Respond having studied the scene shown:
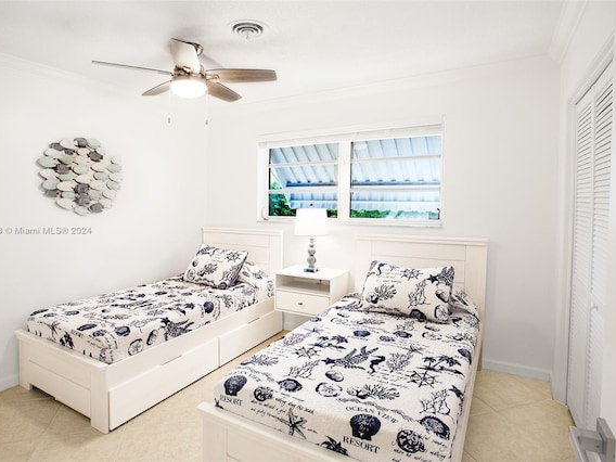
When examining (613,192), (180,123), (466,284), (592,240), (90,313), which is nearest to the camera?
(613,192)

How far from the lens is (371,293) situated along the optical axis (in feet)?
8.86

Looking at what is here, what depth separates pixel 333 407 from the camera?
1482 mm

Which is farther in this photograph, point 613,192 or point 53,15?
point 53,15

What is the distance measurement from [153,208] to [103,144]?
78cm

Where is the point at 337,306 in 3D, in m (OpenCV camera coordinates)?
(0.23, 0.59, 2.86)

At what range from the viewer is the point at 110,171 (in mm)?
3278

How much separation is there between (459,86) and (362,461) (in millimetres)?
2860

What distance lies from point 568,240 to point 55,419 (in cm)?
355

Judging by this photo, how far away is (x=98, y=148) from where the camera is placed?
10.4 ft

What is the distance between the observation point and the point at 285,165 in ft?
12.9

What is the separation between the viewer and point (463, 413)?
5.86 feet

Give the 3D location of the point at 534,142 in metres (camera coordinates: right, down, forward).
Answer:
(1.72, -0.67, 2.81)

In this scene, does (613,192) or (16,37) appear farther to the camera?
(16,37)

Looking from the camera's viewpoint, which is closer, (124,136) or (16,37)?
(16,37)

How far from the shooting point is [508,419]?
2331 millimetres

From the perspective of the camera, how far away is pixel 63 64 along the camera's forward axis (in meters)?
2.79

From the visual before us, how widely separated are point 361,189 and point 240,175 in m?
1.42

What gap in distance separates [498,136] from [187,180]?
3.14 m

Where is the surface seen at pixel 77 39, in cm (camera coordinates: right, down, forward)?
(-155, -129, 240)

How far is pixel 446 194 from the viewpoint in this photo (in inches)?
123

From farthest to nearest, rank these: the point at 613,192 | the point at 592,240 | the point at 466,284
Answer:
the point at 466,284
the point at 592,240
the point at 613,192

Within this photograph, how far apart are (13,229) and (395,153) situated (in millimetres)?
3215
